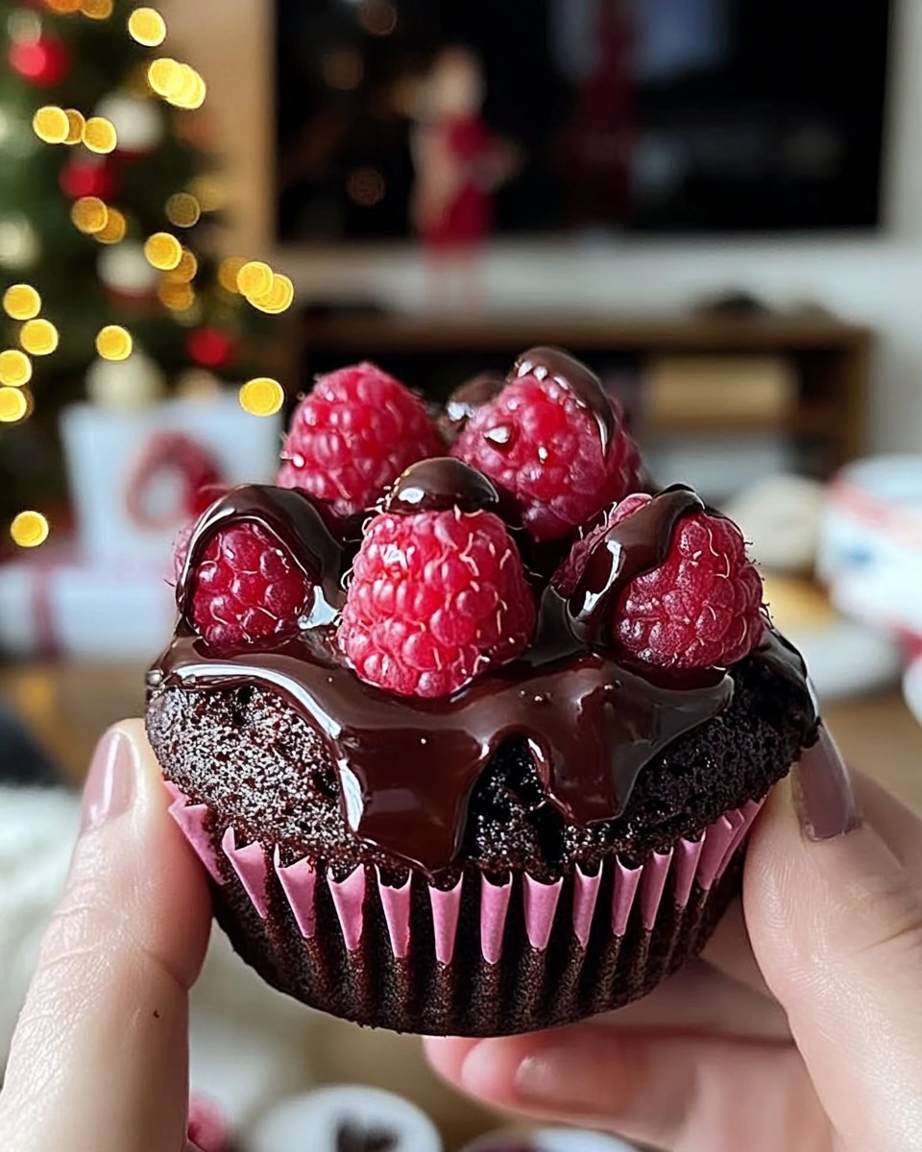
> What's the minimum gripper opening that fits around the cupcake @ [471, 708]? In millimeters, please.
Best guess: 70 millimeters.
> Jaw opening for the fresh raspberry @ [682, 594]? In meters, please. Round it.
Roughly 0.02 meters.
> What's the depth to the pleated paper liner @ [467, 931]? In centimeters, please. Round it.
Close to 23 centimeters.
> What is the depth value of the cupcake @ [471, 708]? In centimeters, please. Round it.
About 21 centimeters from the camera.
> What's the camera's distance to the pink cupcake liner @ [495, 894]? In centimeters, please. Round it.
The depth is 22 centimeters.
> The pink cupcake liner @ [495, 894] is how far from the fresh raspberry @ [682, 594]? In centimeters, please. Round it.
~4 centimeters
